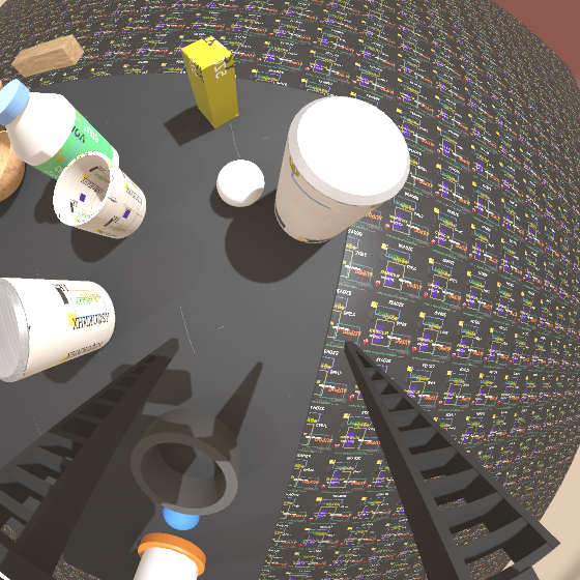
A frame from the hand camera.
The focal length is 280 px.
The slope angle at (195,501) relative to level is 90 deg.
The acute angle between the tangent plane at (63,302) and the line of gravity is 0 deg.
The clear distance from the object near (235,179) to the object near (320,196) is 11mm.
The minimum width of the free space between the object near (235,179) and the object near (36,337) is 136mm.
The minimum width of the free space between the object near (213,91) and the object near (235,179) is 54mm.
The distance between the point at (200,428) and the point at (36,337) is 145mm.
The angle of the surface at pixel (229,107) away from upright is 0 deg.
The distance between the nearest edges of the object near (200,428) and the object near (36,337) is 85mm.
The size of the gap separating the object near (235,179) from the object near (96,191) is 70mm.
